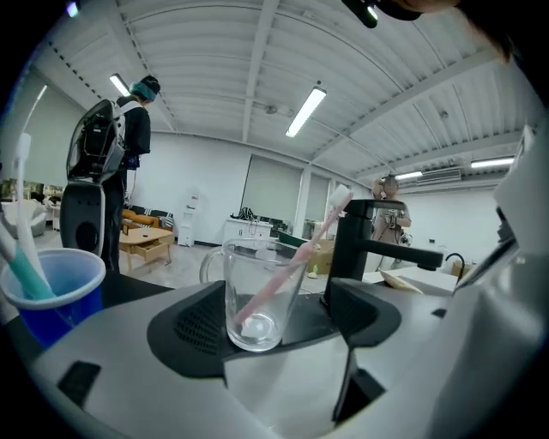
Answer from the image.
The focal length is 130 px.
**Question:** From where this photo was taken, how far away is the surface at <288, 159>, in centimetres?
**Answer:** 356.0

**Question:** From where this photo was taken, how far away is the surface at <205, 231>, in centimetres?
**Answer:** 293.8

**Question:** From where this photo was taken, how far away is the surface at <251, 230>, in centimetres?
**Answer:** 273.1

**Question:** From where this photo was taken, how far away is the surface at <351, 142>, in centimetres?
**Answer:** 245.0

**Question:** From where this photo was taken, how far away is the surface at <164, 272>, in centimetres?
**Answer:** 129.7

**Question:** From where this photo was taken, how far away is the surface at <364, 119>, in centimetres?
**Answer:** 164.3

